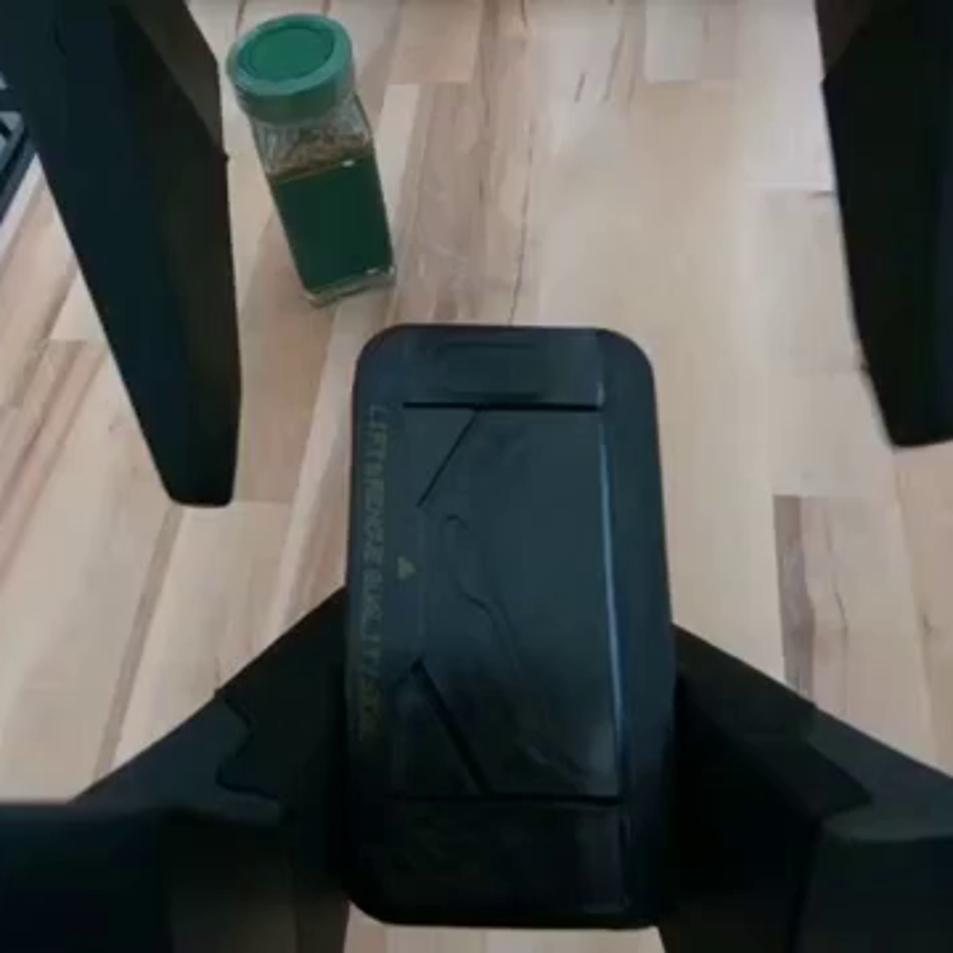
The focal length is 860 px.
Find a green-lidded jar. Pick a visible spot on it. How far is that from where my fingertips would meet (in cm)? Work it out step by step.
Where the fingertips would meet: pixel (492, 629), depth ≈ 10.9 cm
Green-lidded jar: pixel (289, 56), depth ≈ 30.1 cm
Forward = object depth - fingertip depth = 30.1 - 10.9 = 19.2 cm
Right of the fingertips ≈ -5.3 cm
Down from the fingertips ≈ -16.9 cm
Distance = sqrt(forward^2 + right^2 + down^2) = sqrt(19.2^2 + (-5.3)^2 + (-16.9)^2) = 26.1 cm
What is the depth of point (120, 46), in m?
0.086
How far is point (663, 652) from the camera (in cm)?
8.0
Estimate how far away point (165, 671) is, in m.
0.310
